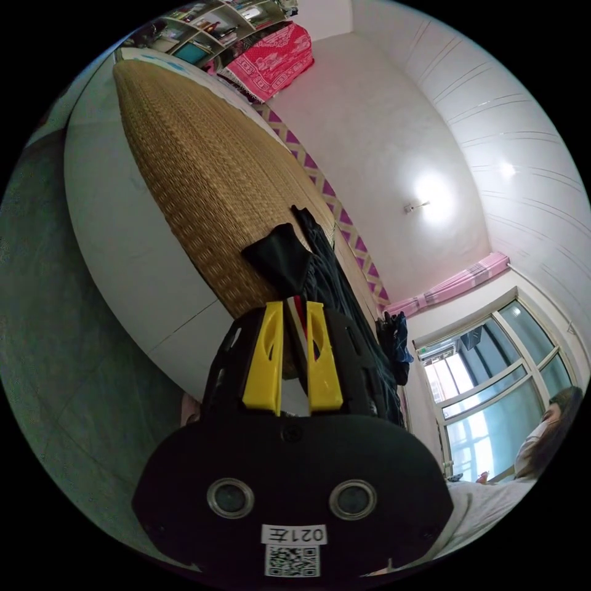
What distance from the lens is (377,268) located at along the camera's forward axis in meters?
2.166

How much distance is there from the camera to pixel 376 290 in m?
2.329

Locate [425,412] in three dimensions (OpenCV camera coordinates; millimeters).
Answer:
(1125, 979, 1086)

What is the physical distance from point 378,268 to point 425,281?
0.734m

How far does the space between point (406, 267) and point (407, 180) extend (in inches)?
44.05

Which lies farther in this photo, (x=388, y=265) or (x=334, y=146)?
(x=388, y=265)

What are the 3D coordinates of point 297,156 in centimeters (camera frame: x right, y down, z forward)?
(-0.7, -166.3, 158.4)

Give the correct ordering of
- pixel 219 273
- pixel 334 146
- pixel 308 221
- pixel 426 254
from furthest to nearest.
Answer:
pixel 426 254 → pixel 334 146 → pixel 308 221 → pixel 219 273

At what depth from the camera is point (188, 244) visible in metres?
0.158

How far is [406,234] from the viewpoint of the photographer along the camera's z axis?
183.1 centimetres

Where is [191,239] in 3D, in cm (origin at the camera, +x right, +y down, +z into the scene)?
(-11.4, -6.5, 15.7)

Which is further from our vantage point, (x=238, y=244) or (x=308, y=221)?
(x=308, y=221)

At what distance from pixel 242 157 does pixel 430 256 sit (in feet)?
8.101

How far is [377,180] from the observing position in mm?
1580

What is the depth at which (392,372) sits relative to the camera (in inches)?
29.97

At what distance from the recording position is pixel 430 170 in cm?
131.0

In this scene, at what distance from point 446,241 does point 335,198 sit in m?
1.562

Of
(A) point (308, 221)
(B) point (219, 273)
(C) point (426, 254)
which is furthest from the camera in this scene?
(C) point (426, 254)

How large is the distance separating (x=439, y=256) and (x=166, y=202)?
2679 millimetres

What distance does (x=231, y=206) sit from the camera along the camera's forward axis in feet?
0.606

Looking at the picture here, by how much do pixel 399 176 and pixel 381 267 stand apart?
46.28 inches

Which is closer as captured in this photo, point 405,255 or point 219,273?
point 219,273

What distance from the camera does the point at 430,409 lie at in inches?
42.53
